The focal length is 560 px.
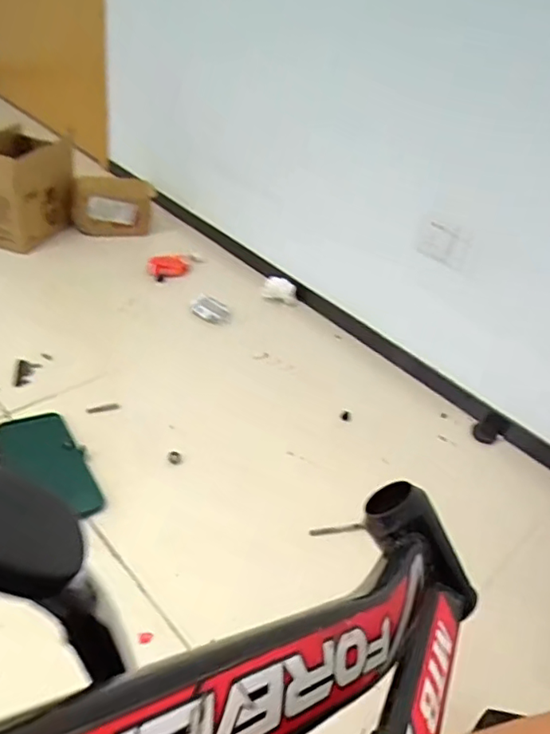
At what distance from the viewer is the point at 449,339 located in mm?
1475

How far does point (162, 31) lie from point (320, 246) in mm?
594

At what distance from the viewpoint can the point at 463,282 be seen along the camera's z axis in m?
1.29

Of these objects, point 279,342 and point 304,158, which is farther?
point 279,342

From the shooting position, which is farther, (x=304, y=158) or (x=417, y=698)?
(x=304, y=158)

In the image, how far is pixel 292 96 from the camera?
0.93 metres

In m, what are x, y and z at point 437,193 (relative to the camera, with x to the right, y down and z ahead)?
(0.293, -0.313, 1.020)

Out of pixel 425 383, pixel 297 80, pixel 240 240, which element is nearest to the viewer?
pixel 297 80

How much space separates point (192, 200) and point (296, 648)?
62.02 inches

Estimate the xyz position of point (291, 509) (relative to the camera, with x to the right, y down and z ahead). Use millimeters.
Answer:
(29, 255, 1012)

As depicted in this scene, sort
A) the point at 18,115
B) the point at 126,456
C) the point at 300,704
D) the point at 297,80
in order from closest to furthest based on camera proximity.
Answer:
the point at 300,704 → the point at 297,80 → the point at 126,456 → the point at 18,115

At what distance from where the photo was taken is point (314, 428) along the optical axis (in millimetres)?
1173

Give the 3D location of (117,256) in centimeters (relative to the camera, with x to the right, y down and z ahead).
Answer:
(-40.5, -28.4, 145.4)

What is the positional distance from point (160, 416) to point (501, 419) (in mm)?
726

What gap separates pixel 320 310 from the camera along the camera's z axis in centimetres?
147.3

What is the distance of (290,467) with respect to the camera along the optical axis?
1094 mm

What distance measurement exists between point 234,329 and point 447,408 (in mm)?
531

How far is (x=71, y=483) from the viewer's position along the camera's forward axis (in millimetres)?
969

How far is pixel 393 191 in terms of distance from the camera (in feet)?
3.60

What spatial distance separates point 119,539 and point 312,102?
759mm

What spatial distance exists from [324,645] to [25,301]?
1.22m

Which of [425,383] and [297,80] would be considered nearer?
[297,80]

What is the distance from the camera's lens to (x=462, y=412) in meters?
1.27
